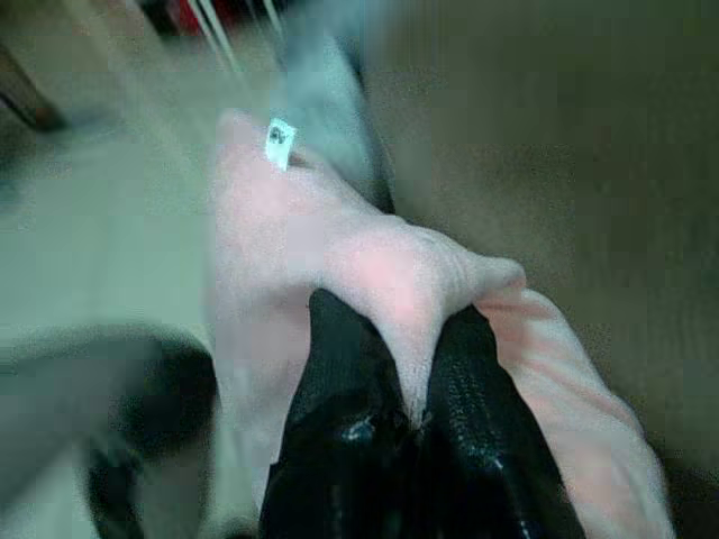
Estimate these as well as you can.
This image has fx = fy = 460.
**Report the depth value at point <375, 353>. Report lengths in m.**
about 0.066 m

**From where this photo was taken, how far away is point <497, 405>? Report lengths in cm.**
about 6.2 cm

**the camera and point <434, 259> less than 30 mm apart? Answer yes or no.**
no

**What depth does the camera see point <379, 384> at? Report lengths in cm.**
about 6.1 cm

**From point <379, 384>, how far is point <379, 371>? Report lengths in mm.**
about 2 mm

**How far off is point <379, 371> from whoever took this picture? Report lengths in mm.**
about 63 mm

